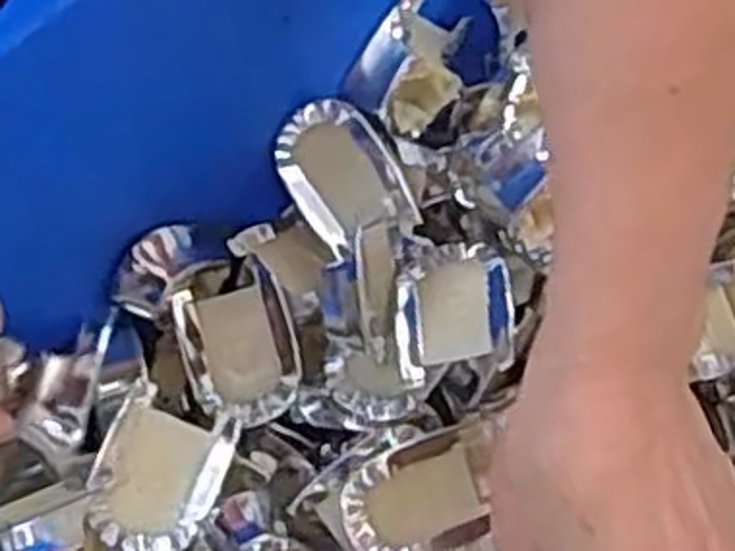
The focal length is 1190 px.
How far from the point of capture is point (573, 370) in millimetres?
317

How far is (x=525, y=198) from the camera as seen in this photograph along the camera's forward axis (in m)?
0.400

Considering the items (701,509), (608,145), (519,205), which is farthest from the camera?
(519,205)

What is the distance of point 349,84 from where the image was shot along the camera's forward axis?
433 mm

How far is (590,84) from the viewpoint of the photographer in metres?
0.301

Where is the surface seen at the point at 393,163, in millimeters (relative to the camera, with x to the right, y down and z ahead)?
(9, -39, 419)

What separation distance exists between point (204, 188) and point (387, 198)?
2.59 inches

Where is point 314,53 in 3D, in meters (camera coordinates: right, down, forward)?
(-0.019, -0.078, 0.418)

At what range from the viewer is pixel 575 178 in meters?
0.314

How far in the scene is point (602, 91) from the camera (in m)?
0.299

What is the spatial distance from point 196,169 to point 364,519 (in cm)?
13.5

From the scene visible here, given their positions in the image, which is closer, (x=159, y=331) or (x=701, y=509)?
(x=701, y=509)

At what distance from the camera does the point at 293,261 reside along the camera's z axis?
42.6 centimetres

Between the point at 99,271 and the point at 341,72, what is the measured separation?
0.365 feet

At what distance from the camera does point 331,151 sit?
42.6cm

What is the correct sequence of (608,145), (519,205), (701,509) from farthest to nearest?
(519,205) → (701,509) → (608,145)

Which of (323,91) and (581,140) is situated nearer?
(581,140)

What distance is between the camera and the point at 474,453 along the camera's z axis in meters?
0.404

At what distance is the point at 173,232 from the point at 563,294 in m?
0.162

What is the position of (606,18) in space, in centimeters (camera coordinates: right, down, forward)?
(5.8, -6.3, 29.3)

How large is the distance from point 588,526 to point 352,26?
0.194 meters

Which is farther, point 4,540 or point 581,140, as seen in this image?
point 4,540

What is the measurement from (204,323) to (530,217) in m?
0.119
